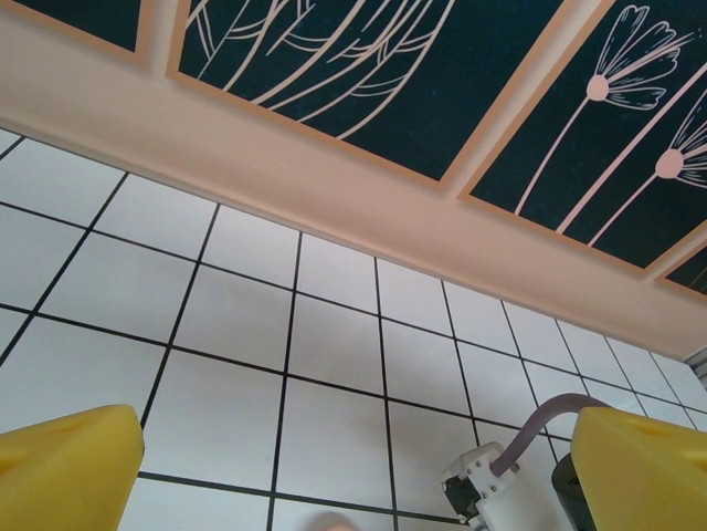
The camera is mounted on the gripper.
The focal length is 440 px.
Find the distance between the surface at (431, 372) and the camera.
Options: 27.1 centimetres | 15.8 centimetres | 78.9 centimetres | 46.2 centimetres
46.2 centimetres
What's the distance from my viewpoint to the surface at (88, 364)?
Options: 31.8 centimetres | 52.2 centimetres
31.8 centimetres
Let me know the depth of the surface at (176, 314).
Options: 14.8 centimetres | 60.2 centimetres | 23.6 centimetres | 37.7 centimetres
37.7 centimetres
Need depth of the surface at (50, 407) from the camera.
Options: 28.8 centimetres | 55.7 centimetres
28.8 centimetres
Can you tell how far the surface at (30, 148) is from the camera?
Options: 4.6 centimetres | 43.2 centimetres | 9.7 centimetres | 20.4 centimetres
43.2 centimetres
What's the depth of the surface at (329, 482) in this frame?
Options: 22.7 centimetres | 49.4 centimetres | 33.5 centimetres
33.5 centimetres
Distance between the surface at (50, 407) and the surface at (431, 372) please
Options: 3.3 centimetres | 15.4 centimetres | 7.1 centimetres | 33.5 centimetres
33.5 centimetres
how far between the surface at (88, 364) and the surface at (176, 314)
Options: 7.8 centimetres | 5.5 centimetres
7.8 centimetres
